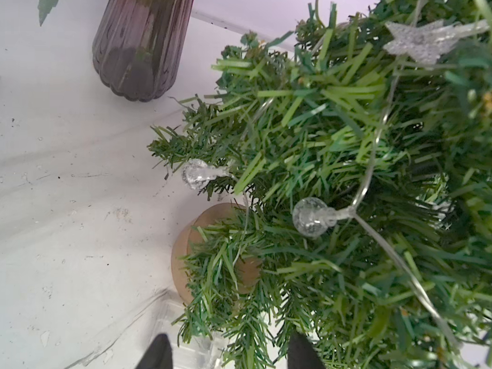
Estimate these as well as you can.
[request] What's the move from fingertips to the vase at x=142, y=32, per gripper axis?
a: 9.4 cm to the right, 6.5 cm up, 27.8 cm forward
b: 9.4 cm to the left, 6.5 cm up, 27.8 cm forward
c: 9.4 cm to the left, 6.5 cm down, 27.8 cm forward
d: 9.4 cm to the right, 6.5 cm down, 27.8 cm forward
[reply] b
